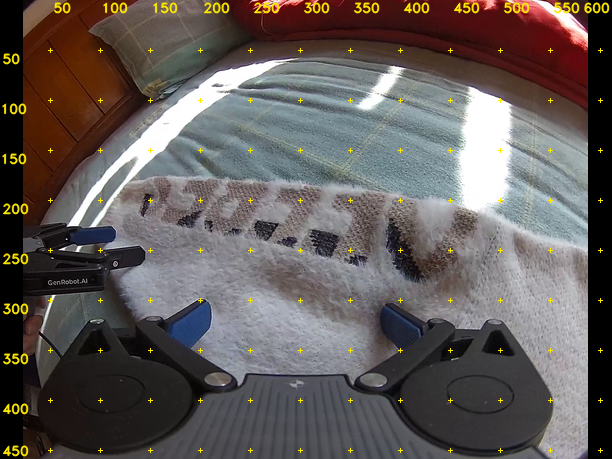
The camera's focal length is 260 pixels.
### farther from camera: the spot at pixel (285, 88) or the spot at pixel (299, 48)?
Probably the spot at pixel (299, 48).

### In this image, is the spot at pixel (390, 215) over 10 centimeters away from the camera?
yes

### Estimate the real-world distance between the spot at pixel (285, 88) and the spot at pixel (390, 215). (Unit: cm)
Estimated: 28.9 centimeters.

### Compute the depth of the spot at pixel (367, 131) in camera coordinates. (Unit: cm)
It's roughly 24.1 centimeters from the lens.

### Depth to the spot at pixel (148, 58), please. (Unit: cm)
The spot at pixel (148, 58) sits about 52.4 centimeters away.

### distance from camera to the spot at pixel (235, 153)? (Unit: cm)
It's roughly 28.4 centimeters from the lens.

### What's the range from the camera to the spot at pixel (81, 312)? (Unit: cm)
It's roughly 22.8 centimeters from the lens.

